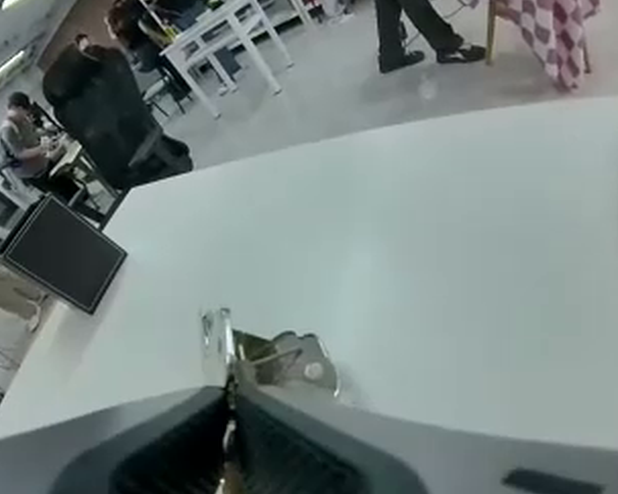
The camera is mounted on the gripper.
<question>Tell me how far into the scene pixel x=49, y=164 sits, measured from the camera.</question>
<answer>218 cm</answer>
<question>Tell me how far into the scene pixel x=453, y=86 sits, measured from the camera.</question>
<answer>154 cm</answer>
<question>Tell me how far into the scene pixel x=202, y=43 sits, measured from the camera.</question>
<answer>241 cm</answer>
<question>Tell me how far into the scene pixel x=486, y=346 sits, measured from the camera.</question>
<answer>14 cm</answer>
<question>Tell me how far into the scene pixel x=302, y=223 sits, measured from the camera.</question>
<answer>24 cm</answer>
